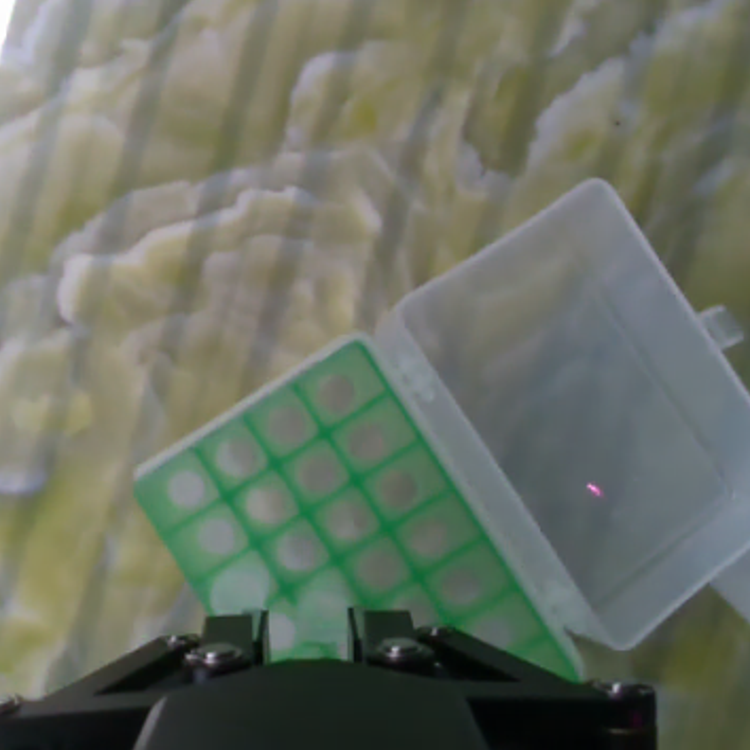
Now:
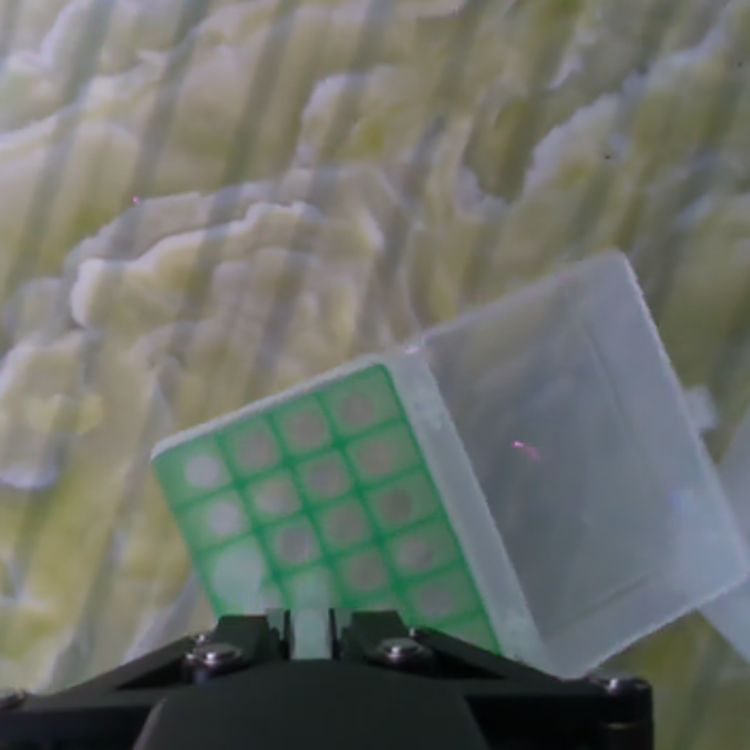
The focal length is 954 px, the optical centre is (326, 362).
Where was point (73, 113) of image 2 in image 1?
[56, 107]
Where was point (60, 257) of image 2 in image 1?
[46, 253]
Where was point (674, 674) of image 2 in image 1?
[711, 679]
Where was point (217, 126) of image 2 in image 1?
[202, 110]
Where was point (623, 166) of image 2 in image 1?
[634, 133]
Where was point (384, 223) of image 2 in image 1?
[381, 205]
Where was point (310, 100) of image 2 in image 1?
[298, 81]
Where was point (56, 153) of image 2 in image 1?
[39, 149]
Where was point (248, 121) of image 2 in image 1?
[235, 104]
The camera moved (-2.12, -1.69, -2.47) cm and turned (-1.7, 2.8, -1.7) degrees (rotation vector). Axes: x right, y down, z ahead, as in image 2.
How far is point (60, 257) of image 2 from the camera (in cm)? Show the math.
In image 1: (46, 253)
Lens distortion: small
Corrected for the turn = (46, 253) rotated by (1.7, -2.8, 1.7) degrees = (-3, 213)
Shift in x = -3 - 60 = -63 px
Pixels from centre = -3 - 326 = -329 px
Depth = (focal length * move right - pixels from centre * move ahead) / shift = (954 * (-2.12) - (-329) * (-2.47)) / (-63) = (-2022.48 - 812.63) / (-63) = -2835.11 / (-63) = 45.0 cm
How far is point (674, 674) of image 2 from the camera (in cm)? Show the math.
In image 1: (711, 679)
Lens distortion: small
Corrected for the turn = (711, 679) rotated by (1.7, -2.8, 1.7) degrees = (646, 653)
Shift in x = 646 - 674 = -28 px
Pixels from centre = 646 - 326 = 320 px
Depth = (focal length * move right - pixels from centre * move ahead) / shift = (954 * (-2.12) - 320 * (-2.47)) / (-28) = (-2022.48 - (-790.4)) / (-28) = -1232.08 / (-28) = 44.0 cm
